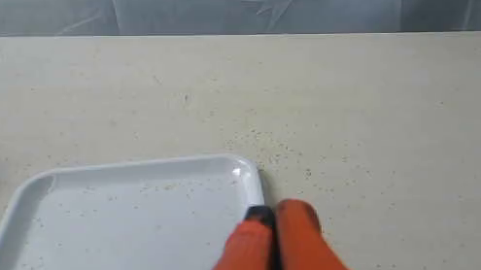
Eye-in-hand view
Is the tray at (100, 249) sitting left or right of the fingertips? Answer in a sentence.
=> Horizontally, the tray at (100, 249) is offset from the gripper to the left.
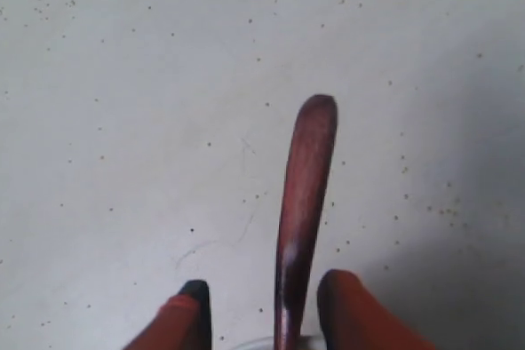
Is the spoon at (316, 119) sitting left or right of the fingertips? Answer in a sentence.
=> Horizontally, the spoon at (316, 119) is offset from the gripper to the right.
